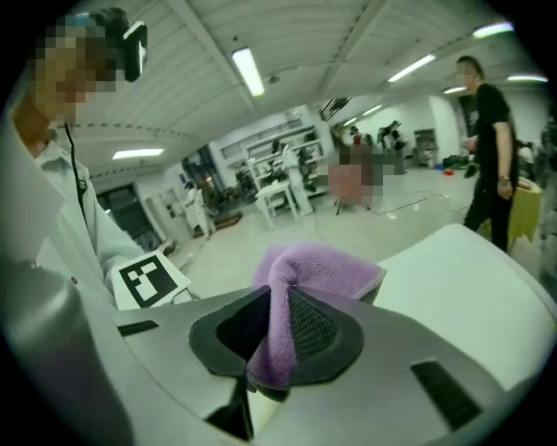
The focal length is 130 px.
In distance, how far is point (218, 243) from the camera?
3.072 metres

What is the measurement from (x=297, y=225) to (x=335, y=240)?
35.63 inches

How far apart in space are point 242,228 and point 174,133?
3.101m

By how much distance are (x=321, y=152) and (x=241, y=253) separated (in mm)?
3401

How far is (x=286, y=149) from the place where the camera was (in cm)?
221.4

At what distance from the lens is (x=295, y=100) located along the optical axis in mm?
2926

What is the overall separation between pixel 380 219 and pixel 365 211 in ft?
1.164

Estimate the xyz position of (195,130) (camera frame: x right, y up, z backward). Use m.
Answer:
(-2.289, 2.480, -2.744)

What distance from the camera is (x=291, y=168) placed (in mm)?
2283

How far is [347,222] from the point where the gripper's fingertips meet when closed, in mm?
2189

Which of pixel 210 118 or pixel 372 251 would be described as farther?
pixel 210 118

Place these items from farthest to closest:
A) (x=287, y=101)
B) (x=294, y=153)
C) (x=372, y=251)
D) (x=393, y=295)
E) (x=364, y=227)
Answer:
(x=287, y=101) → (x=294, y=153) → (x=364, y=227) → (x=372, y=251) → (x=393, y=295)

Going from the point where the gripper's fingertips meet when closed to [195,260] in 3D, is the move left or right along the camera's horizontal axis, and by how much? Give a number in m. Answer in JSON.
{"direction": "left", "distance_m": 1.938}

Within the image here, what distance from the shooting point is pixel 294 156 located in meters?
2.209

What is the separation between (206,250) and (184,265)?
0.633 meters

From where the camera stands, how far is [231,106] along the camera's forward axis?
2478mm

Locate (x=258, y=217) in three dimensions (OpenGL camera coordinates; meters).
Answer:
(-0.629, 0.136, -3.673)

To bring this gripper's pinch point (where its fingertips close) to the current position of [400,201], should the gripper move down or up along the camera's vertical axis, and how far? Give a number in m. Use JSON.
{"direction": "up", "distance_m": 0.433}

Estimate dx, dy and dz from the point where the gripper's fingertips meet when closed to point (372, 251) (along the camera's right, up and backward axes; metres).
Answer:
(1.082, -0.289, -1.232)

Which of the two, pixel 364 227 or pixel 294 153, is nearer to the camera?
pixel 364 227

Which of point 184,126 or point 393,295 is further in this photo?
point 184,126

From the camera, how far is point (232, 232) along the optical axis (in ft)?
11.120

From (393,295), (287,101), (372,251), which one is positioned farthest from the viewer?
(287,101)

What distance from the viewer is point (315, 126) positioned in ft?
9.953

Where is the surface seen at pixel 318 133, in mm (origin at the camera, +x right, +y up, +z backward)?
(1012, 2370, -3058)

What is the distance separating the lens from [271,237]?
2448 millimetres

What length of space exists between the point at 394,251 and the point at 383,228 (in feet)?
1.517
